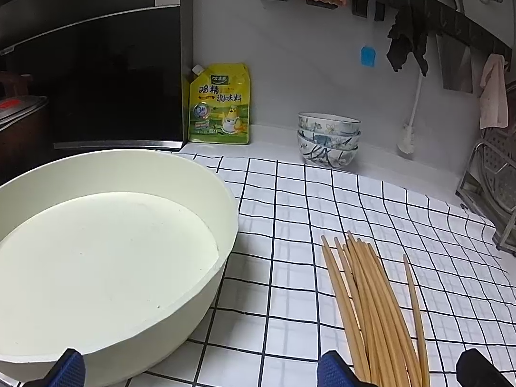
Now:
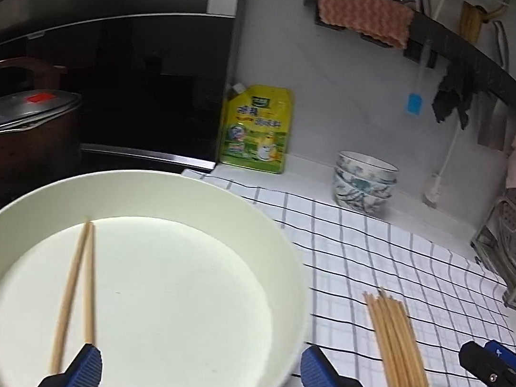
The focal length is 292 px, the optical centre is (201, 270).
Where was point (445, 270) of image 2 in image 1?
[424, 215]
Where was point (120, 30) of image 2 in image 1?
[81, 34]
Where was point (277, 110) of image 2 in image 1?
[237, 85]
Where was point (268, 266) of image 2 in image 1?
[213, 215]
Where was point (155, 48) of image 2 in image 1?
[114, 45]
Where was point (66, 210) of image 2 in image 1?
[38, 195]
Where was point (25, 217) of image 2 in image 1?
[4, 204]
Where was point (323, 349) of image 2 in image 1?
[280, 289]
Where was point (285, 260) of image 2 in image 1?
[222, 203]
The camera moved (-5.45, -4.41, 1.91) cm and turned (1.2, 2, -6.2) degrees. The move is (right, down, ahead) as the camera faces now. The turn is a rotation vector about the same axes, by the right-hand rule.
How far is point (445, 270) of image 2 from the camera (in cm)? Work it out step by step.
Same point in image 1: (424, 215)
Lens distortion: too large to triangulate
Depth ~ 37.9 cm
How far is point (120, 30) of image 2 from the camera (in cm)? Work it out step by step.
Same point in image 1: (81, 34)
Lens distortion: too large to triangulate
Depth ~ 39.2 cm
